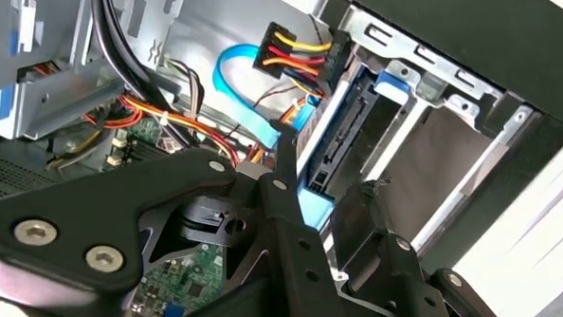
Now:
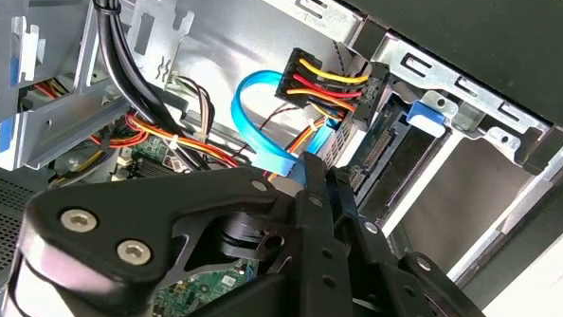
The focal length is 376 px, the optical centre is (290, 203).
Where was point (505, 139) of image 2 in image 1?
[465, 106]
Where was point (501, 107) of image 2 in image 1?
[458, 74]
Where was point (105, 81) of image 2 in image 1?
[99, 61]
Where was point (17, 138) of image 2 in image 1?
[16, 107]
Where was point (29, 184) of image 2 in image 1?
[29, 165]
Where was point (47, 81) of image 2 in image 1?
[45, 63]
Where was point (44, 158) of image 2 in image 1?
[42, 129]
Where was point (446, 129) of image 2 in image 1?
[411, 97]
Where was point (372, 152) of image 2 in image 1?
[344, 121]
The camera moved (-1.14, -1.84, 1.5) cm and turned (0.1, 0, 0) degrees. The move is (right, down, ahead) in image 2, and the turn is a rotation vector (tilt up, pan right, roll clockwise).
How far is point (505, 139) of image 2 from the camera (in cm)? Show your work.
Match in image 1: (465, 106)
Lens distortion: small
Corrected for the turn = (465, 106) rotated by (-0.1, 0, 0) degrees = (465, 107)
Disparity in x = 465 - 505 = -40 px
Pixels from centre = 465 - 290 = 175 px
Depth = (focal length · move right - pixels from centre · move ahead) / disparity = (376 · (-1.14) - 175 · 1.5) / (-40) = (-428.64 - 262.5) / (-40) = -691.14 / (-40) = 17.3 cm
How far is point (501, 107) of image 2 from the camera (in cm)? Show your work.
Match in image 1: (458, 74)
Lens distortion: small
Corrected for the turn = (458, 74) rotated by (-0.1, 0, 0) degrees = (458, 75)
Disparity in x = 458 - 501 = -43 px
Pixels from centre = 458 - 290 = 168 px
Depth = (focal length · move right - pixels from centre · move ahead) / disparity = (376 · (-1.14) - 168 · 1.5) / (-43) = (-428.64 - 252) / (-43) = -680.64 / (-43) = 15.8 cm
